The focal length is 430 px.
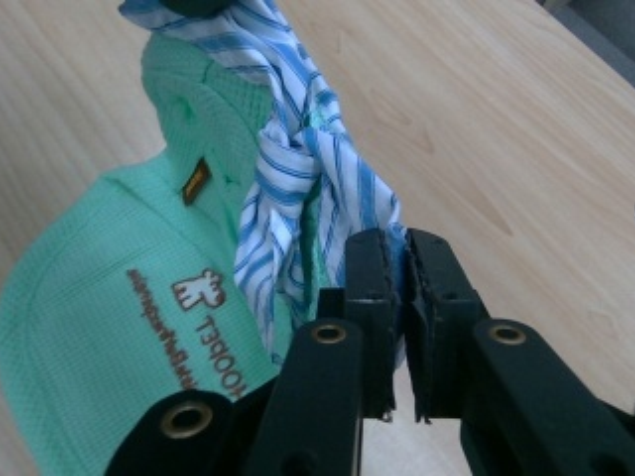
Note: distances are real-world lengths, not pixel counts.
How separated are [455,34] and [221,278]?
0.830 feet

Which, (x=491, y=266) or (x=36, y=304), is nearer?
(x=36, y=304)

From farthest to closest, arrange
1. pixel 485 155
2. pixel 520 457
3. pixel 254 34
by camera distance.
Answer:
pixel 485 155 → pixel 254 34 → pixel 520 457

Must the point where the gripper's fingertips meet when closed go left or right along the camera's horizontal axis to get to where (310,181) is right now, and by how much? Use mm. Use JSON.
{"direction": "left", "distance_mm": 20}

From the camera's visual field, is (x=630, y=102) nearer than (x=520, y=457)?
No

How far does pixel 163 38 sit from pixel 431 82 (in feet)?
0.704

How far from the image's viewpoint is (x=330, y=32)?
0.307 m

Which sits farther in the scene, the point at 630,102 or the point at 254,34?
the point at 630,102

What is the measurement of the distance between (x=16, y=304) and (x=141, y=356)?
6.4cm

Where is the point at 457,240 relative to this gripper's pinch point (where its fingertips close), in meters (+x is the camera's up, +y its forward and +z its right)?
(0.005, 0.136, 0.063)

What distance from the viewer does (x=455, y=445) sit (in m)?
0.202

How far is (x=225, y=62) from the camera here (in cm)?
11.0

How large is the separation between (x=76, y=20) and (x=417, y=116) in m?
0.228

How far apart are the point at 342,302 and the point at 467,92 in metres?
0.265

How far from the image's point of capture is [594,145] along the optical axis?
287 mm

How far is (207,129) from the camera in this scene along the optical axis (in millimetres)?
152

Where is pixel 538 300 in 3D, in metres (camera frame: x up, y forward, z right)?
(-0.036, 0.236, 0.127)

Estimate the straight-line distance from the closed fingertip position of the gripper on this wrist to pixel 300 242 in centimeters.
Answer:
2.4

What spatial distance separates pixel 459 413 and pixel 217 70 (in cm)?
10.2

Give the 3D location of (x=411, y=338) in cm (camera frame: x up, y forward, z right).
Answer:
(-2.0, 8.3, 1.9)

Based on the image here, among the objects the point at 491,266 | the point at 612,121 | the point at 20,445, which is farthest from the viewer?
the point at 612,121

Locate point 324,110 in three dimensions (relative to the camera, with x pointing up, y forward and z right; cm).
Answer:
(3.1, 10.5, 0.2)

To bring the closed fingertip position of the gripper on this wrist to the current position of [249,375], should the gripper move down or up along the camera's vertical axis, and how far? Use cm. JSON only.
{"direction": "down", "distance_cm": 5.7}

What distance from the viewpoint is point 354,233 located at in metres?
0.091

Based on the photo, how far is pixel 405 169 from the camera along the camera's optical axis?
26.4cm

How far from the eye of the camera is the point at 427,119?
11.12 inches

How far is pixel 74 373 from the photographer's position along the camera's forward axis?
0.199 m
